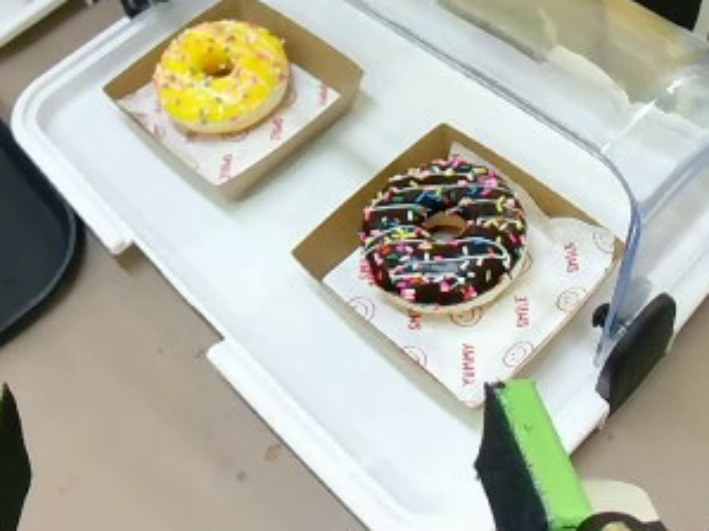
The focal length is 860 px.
How far does the cardboard tray @ (309, 50) lie from the point of view of this shot in m?
=> 0.596m
Before I do anything, I need to know how wide the yellow donut @ (224, 69) is. Measure in m.
=> 0.088m
How far into the scene is the yellow donut @ (224, 69), counting from the camera in m?
=> 0.584m
